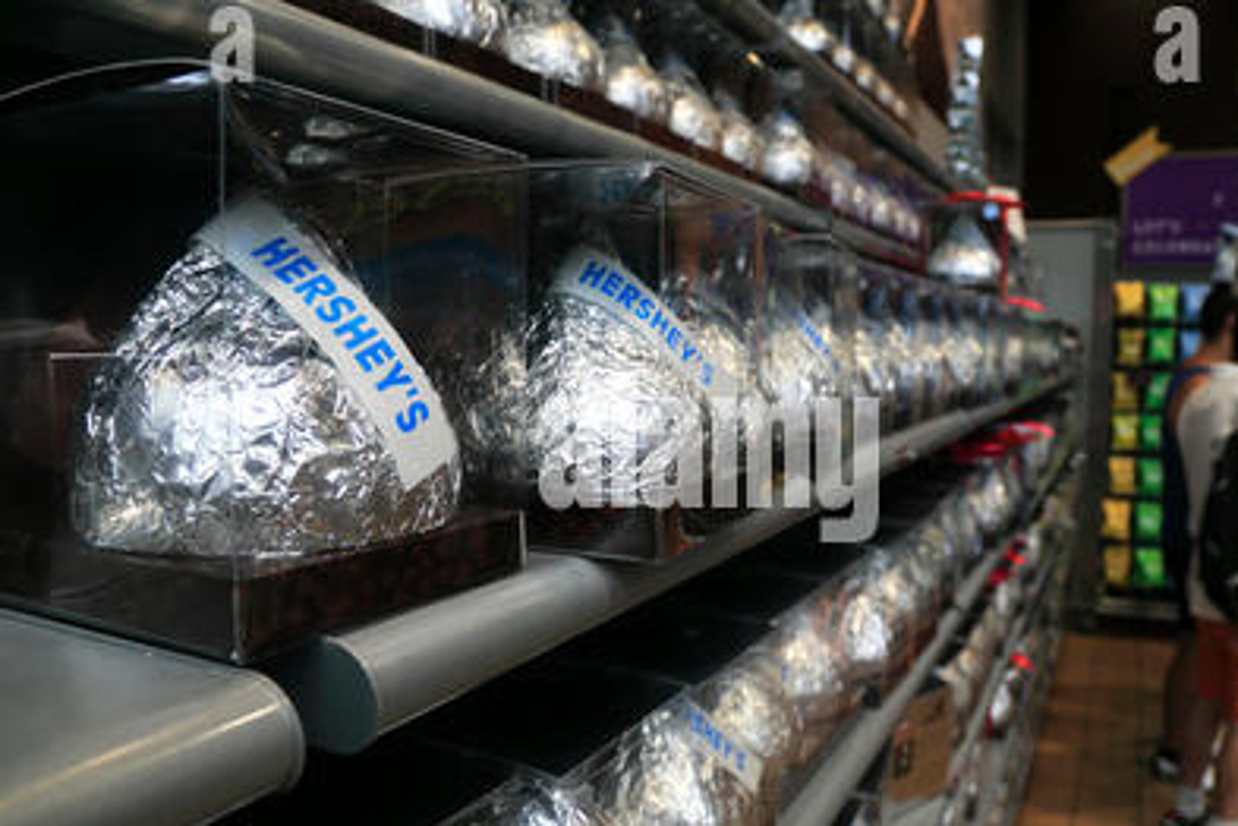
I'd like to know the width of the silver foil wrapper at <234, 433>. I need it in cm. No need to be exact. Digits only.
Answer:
11
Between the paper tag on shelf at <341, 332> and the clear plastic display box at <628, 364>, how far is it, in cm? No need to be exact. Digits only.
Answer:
13
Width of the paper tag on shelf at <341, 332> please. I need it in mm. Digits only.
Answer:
21
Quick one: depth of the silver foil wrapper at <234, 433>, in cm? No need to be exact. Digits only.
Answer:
41
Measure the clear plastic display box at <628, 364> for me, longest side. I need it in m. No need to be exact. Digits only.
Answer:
0.15
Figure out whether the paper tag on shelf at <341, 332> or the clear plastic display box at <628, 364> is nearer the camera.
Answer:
paper tag on shelf
